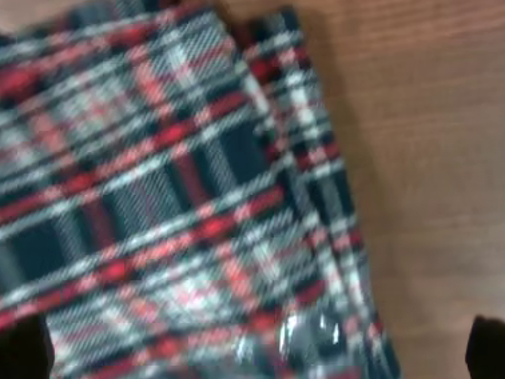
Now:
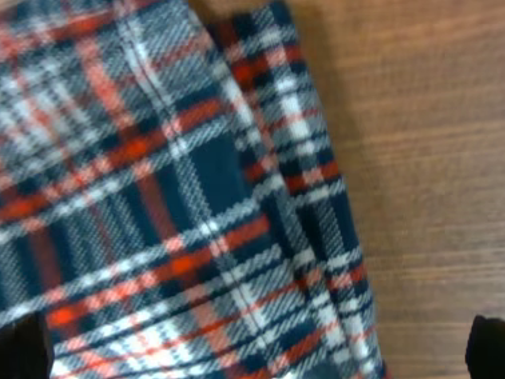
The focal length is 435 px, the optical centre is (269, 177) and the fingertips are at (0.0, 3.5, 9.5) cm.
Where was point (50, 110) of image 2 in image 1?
[105, 102]
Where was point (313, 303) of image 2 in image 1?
[318, 258]
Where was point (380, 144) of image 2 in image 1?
[373, 128]
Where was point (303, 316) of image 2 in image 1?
[311, 269]
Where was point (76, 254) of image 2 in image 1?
[126, 219]
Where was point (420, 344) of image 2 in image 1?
[406, 294]
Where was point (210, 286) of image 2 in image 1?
[235, 244]
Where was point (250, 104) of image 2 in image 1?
[266, 96]
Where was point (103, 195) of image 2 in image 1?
[148, 171]
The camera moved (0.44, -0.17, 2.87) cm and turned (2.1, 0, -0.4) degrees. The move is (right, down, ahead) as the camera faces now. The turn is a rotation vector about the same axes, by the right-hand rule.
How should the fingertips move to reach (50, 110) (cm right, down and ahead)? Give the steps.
In image 1: (105, 102)
Lens distortion: small
Corrected for the turn = (105, 102) rotated by (-2.1, 0, 0.4) degrees = (106, 117)
Disparity in x = 106 − 50 = 56 px
Pixels from centre = 106 − 269 = -163 px
Depth = (focal length × move right − pixels from centre × move ahead) ÷ disparity = (435 × 0.44 − (-163) × 2.87) ÷ 56 = (191.4 − (-467.81)) ÷ 56 = 659.21 ÷ 56 = 11.8 cm
Right of the camera = (x − centre x) × depth ÷ focal length = (50 − 269) × 11.8 ÷ 435 = -5.9 cm
Down from the camera = (y − centre y) × depth ÷ focal length = (110 − 177) × 11.8 ÷ 435 = -1.8 cm
Offset = (right, down, depth) − fingertips = (-5.9, -1.8, 11.8) − (0.0, 3.5, 9.5) = (-5.9, -5.3, 2.3) cm
Between the fingers? no
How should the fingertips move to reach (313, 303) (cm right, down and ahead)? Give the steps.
In image 1: (318, 258)
Lens distortion: small
Corrected for the turn = (318, 258) rotated by (-2.1, 0, 0.4) degrees = (318, 275)
Disparity in y = 275 − 303 = -28 px
Pixels from centre = 275 − 177 = 98 px
Depth = (focal length × move down − pixels from centre × move ahead) ÷ disparity = (435 × (-0.17) − 98 × 2.87) ÷ (-28) = (-73.95 − 281.26) ÷ (-28) = -355.21 ÷ (-28) = 12.7 cm
Right of the camera = (x − centre x) × depth ÷ focal length = (313 − 269) × 12.7 ÷ 435 = 1.3 cm
Down from the camera = (y − centre y) × depth ÷ focal length = (303 − 177) × 12.7 ÷ 435 = 3.7 cm
Offset = (right, down, depth) − fingertips = (1.3, 3.7, 12.7) − (0.0, 3.5, 9.5) = (1.3, 0.2, 3.2) cm
Between the fingers? no
